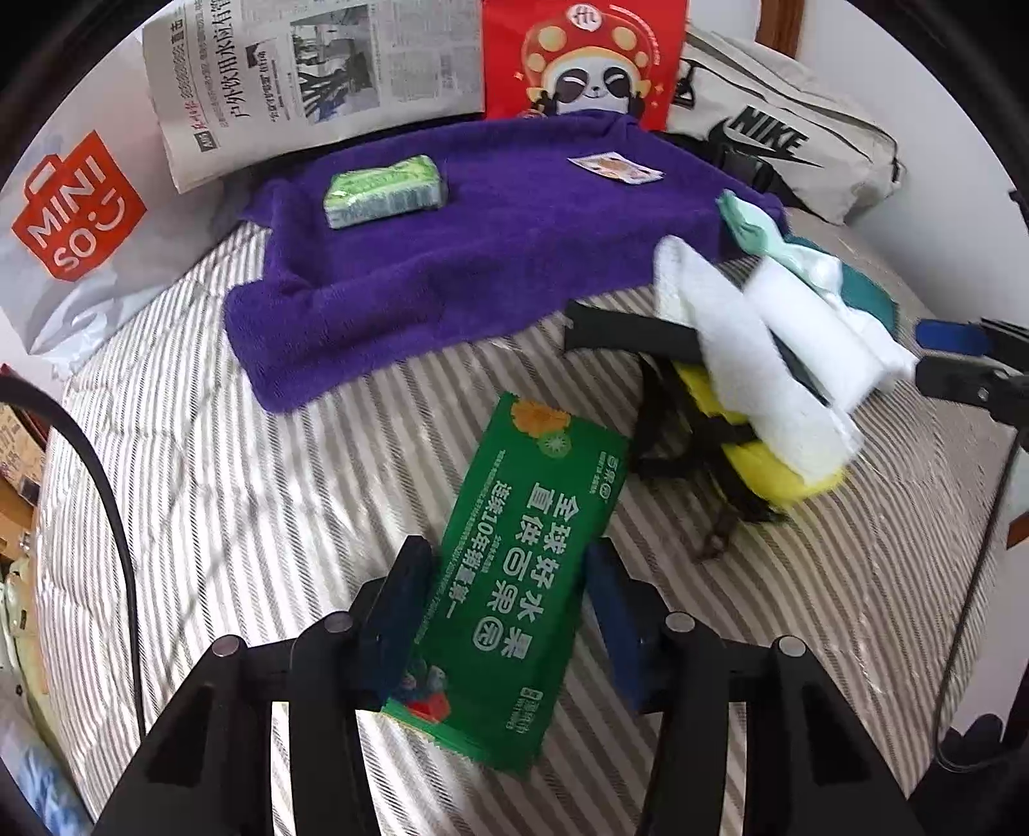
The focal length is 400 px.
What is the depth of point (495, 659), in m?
0.106
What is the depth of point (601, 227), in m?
0.159
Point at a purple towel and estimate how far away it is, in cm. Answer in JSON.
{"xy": [530, 233], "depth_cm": 14.9}
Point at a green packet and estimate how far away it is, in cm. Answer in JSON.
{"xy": [491, 651], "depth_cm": 10.7}
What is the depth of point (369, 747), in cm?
9.2
